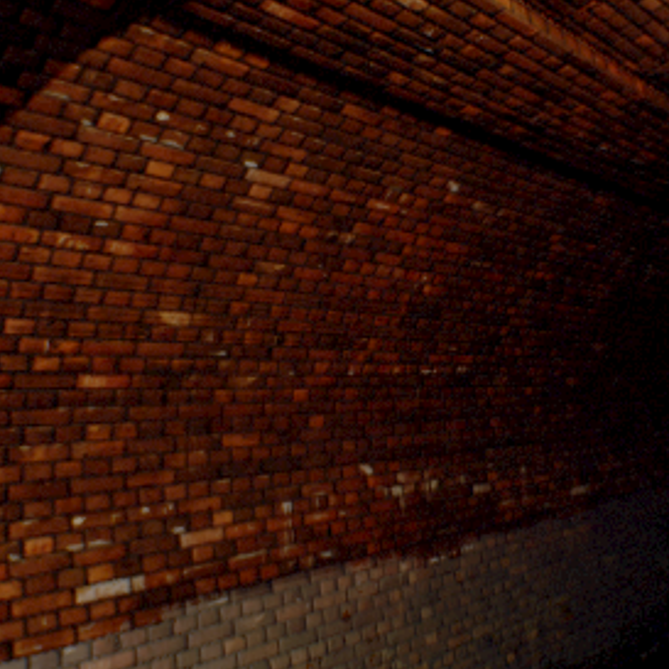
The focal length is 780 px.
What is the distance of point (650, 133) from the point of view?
501 centimetres

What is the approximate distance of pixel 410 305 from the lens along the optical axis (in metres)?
5.86

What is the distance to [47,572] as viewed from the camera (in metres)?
4.17

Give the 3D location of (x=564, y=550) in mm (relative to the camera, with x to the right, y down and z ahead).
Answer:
(2239, 2065, 7304)

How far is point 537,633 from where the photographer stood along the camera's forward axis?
6702 mm

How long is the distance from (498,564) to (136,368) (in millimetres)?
3699

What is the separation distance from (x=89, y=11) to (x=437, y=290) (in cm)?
335

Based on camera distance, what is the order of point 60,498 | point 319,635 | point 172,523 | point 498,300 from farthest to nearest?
point 498,300 → point 319,635 → point 172,523 → point 60,498

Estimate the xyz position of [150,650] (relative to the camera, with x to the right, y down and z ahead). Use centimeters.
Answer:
(-97, 172, 442)

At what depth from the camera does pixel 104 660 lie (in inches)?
167

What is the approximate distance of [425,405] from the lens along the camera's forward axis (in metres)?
6.27

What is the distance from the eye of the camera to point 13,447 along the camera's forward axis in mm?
4136

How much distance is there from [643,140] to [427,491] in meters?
3.09

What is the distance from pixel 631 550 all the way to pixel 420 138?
5.58 m

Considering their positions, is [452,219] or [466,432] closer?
[452,219]

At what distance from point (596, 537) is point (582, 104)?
489 cm

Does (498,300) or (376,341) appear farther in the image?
(498,300)

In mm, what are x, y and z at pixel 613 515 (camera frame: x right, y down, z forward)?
(3013, 1934, 8074)

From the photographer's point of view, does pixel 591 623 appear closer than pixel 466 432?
No

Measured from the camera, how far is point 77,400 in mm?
4341

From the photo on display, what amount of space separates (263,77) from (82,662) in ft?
10.1

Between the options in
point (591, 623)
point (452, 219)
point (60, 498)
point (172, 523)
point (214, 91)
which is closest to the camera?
point (214, 91)

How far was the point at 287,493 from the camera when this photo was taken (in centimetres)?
526
